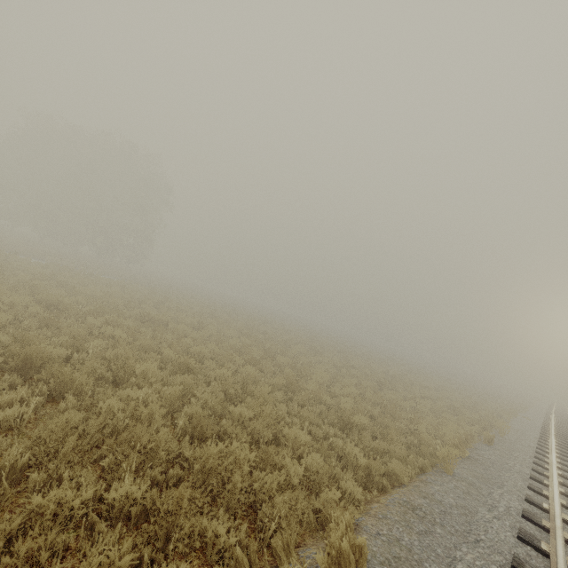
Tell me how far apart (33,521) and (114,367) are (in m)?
4.06

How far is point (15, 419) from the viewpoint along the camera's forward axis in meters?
4.47

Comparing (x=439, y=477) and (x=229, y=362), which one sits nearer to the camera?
(x=439, y=477)

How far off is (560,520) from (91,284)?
20.7 meters

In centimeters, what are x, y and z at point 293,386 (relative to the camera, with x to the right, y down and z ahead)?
(32, 350, 970)

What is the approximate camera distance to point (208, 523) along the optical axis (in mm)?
3387

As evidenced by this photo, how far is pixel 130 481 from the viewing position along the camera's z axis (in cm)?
350

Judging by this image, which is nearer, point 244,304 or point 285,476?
point 285,476

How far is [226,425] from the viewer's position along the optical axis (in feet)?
18.0

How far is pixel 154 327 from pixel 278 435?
7.65 meters

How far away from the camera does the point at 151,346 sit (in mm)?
9383

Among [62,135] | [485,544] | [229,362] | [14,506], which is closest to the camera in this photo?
[14,506]

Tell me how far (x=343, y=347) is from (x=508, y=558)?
2583cm

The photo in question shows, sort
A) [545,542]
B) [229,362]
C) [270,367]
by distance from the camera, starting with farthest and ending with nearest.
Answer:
[270,367], [229,362], [545,542]

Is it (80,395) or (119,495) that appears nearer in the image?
(119,495)

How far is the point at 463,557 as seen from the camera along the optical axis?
387 cm

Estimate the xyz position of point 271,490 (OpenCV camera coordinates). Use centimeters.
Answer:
(-20, 315, 434)

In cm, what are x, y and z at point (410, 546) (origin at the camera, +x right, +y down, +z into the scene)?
(171, 354, 384)

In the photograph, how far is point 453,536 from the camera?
14.3 feet

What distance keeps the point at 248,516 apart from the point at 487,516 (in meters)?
4.40
